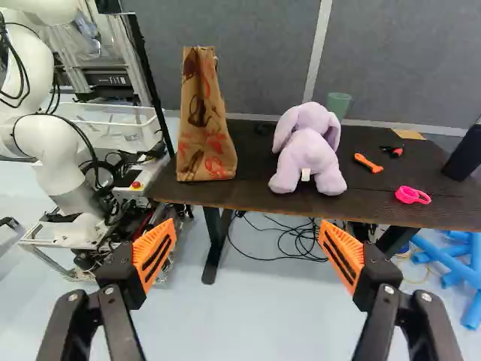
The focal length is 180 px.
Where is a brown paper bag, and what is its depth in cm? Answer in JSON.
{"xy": [206, 153], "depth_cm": 51.2}
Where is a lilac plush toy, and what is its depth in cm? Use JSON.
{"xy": [308, 129], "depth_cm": 52.3}
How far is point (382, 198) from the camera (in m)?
0.473
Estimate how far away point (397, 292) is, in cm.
10.5
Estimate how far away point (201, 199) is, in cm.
49.9
